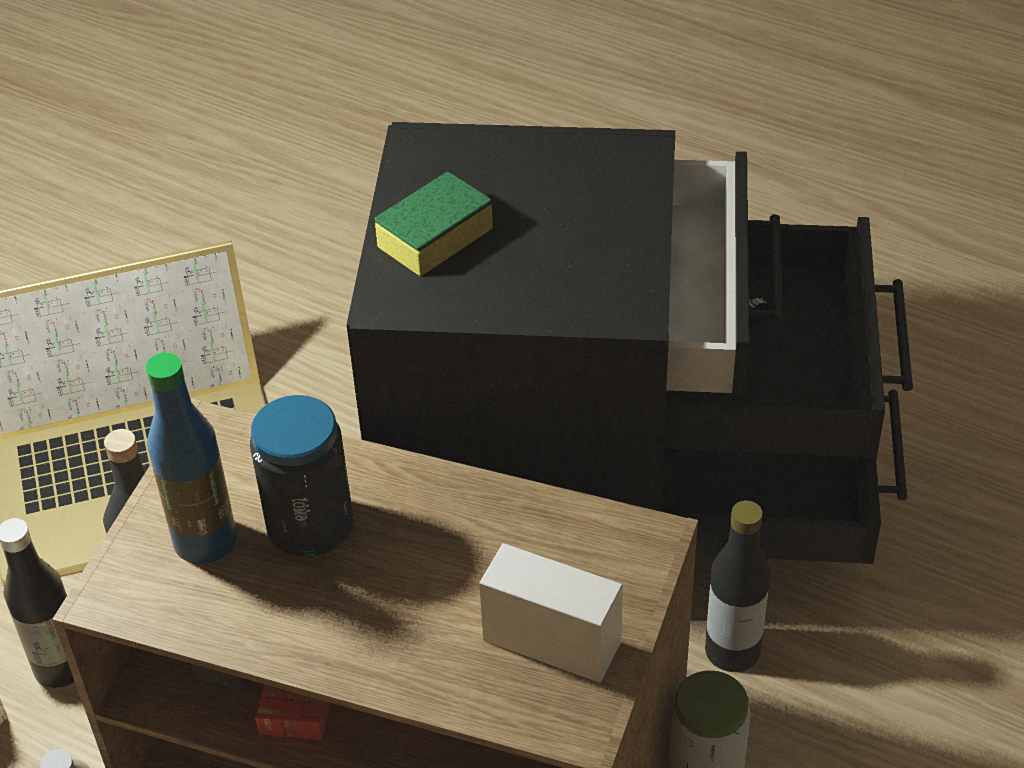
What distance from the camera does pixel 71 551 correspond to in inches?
80.62

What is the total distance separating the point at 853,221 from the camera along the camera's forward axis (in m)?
2.423

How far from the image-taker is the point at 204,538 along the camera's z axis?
1629mm

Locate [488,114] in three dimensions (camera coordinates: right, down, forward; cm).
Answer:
(-3.4, -39.2, 260.8)

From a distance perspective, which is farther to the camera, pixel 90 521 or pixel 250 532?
pixel 90 521

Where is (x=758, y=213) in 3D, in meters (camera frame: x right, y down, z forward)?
(0.335, -0.232, 2.439)

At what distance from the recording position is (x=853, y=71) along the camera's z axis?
2.655 m

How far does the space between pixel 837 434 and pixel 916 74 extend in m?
1.056

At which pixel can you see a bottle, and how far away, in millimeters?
(187, 467), 1559 millimeters

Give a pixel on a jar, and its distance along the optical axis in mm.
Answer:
(301, 475), 1568 mm

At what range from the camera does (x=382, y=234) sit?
1.742m

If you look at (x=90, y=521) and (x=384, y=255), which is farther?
(x=90, y=521)

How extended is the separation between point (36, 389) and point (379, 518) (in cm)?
64.8

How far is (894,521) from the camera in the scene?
206.0 centimetres

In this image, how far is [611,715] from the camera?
1.527 metres

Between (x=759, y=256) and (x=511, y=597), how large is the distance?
611mm

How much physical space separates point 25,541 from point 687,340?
688 millimetres

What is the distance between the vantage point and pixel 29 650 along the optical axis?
1890 millimetres

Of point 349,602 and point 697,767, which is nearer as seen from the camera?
point 349,602
